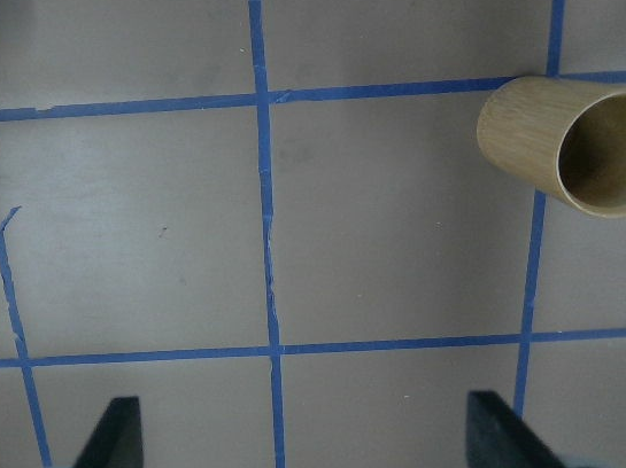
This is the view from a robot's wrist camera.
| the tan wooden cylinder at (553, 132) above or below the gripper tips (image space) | above |
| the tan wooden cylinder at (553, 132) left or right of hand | right |
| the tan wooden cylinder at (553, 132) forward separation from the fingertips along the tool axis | 0.18 meters |
